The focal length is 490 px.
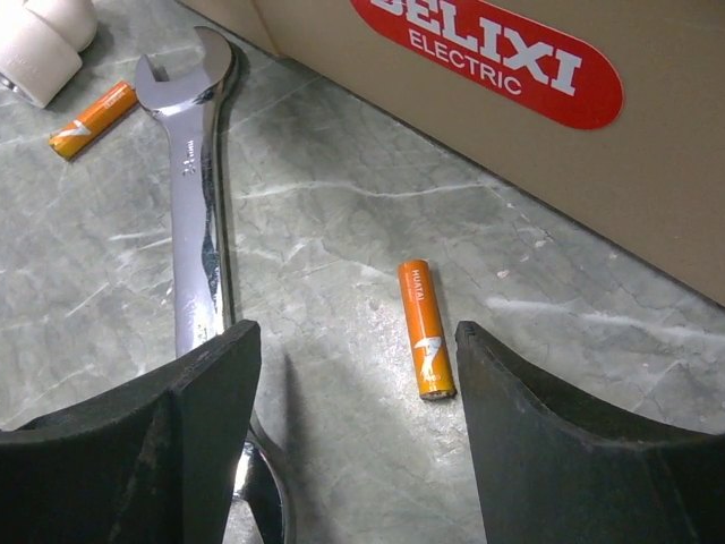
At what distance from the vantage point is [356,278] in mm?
170

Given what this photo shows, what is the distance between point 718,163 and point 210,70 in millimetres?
193

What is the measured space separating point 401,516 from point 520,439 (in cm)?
7.2

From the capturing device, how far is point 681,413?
133 mm

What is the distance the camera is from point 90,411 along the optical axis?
0.265 feet

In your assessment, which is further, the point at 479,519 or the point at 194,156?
the point at 194,156

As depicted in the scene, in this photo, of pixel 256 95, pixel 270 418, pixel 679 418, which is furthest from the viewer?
pixel 256 95

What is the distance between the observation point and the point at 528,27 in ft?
0.318

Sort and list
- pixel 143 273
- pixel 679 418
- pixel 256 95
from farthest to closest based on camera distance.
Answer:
pixel 256 95 → pixel 143 273 → pixel 679 418

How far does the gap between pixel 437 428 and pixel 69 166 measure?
7.70 inches

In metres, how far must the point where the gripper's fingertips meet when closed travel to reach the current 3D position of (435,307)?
0.026

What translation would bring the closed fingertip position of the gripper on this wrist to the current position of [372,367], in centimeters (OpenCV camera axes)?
(0.5, 1.2, 0.8)

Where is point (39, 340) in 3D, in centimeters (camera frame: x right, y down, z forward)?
(-12.3, 2.6, 18.9)

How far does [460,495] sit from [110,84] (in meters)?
0.235

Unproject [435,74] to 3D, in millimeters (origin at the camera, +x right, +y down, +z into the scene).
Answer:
(20, -54, 133)

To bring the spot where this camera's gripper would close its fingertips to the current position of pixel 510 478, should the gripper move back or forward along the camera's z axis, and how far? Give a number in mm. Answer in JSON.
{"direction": "back", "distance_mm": 62}

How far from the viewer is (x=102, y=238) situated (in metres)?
0.201

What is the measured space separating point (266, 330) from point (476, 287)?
0.072m

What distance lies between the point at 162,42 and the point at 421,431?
0.715 feet

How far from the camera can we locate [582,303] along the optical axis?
0.492 feet

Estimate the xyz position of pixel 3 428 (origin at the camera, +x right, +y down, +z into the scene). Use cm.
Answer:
(-12.8, 5.6, 17.8)

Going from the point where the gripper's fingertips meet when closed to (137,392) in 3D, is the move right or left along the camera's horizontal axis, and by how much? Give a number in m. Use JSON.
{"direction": "left", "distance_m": 0.039}

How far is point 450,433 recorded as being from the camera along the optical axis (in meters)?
0.144

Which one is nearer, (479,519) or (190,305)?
(479,519)

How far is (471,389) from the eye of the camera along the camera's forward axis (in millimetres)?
121

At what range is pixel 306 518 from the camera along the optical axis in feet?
0.473
